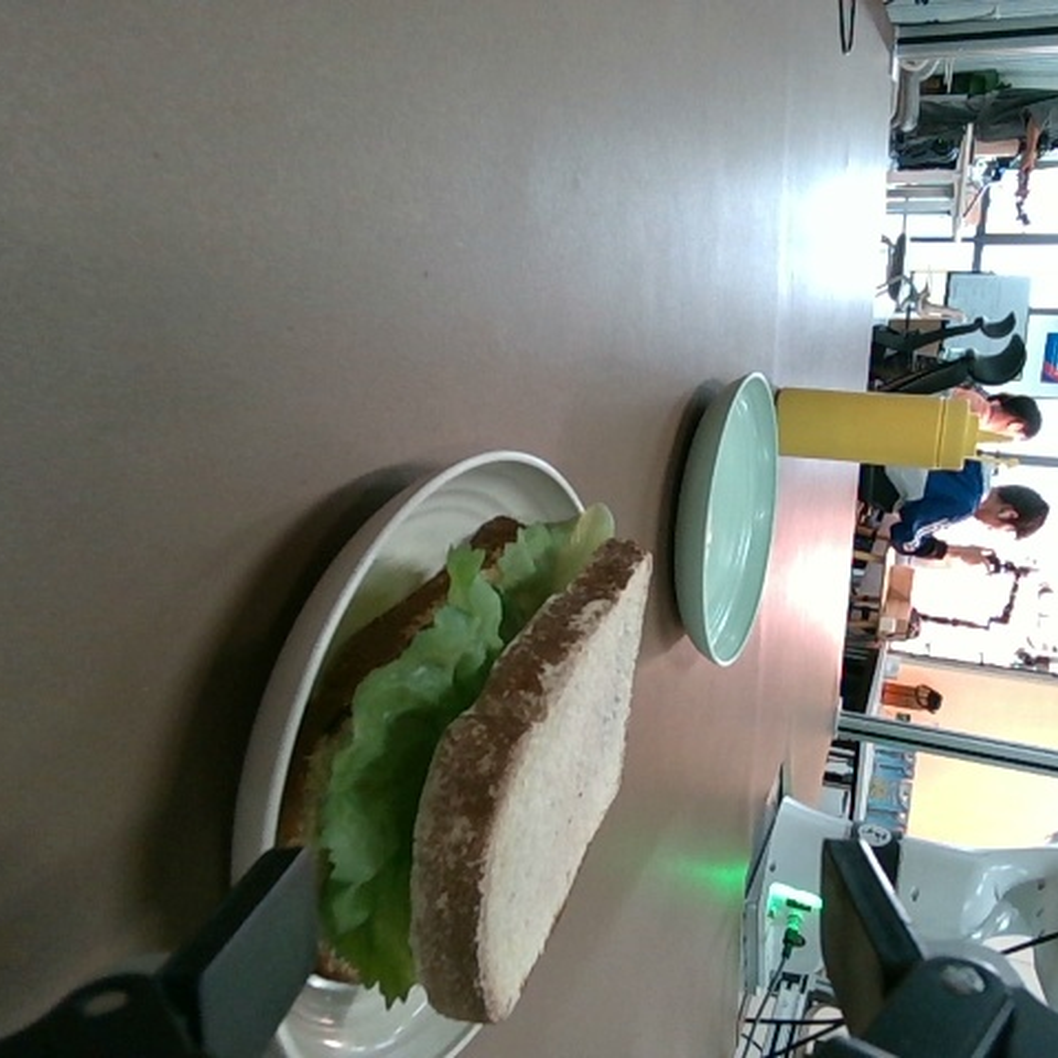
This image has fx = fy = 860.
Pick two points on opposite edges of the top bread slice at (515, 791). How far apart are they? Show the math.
True size ~ 14.9 cm
Opposite edges: (425, 988), (631, 542)
Size in the image = sqrt((631 - 425)**2 + (988 - 542)**2) = 491 px
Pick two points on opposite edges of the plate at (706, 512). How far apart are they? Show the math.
True size ~ 19.2 cm
Opposite edges: (714, 659), (737, 380)
Size in the image = sqrt((737 - 714)**2 + (659 - 380)**2) = 280 px
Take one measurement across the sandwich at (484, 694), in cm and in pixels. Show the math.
True size ~ 15.3 cm
Opposite edges: (364, 984), (554, 526)
Size in the image = sqrt((554 - 364)**2 + (984 - 526)**2) = 496 px
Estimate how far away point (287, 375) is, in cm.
21.6
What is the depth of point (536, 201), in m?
0.324
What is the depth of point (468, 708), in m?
0.222
